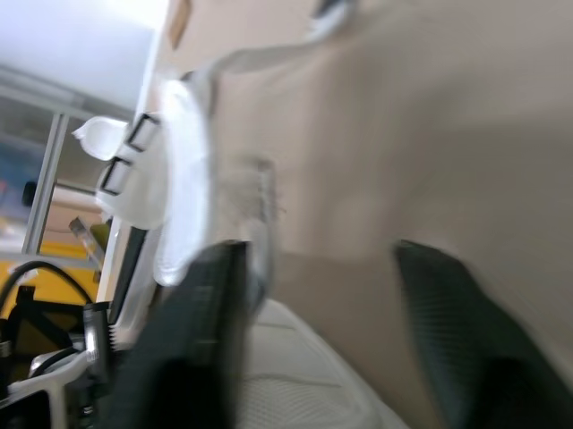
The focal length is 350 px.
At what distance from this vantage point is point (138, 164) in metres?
0.276

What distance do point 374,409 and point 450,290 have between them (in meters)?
0.043

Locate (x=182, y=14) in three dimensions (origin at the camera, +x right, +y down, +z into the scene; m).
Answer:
(-0.143, -0.272, 0.465)

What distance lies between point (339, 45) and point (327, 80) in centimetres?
1.5

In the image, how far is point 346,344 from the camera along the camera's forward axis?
0.358 ft

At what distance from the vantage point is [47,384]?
0.623 feet

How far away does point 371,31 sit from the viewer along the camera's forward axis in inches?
5.34

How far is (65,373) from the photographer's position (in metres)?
0.199

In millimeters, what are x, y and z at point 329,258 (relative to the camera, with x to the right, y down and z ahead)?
(15, 15, 130)

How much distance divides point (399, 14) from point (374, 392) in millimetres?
126

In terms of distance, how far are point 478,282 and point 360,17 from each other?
0.376ft

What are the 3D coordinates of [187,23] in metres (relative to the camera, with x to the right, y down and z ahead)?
(-0.124, -0.238, 0.427)

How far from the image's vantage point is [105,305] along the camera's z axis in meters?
0.199

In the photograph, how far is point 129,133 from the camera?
269mm

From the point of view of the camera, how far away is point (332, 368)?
4.42 inches

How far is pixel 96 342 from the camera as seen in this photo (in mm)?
192

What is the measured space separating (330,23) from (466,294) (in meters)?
0.132
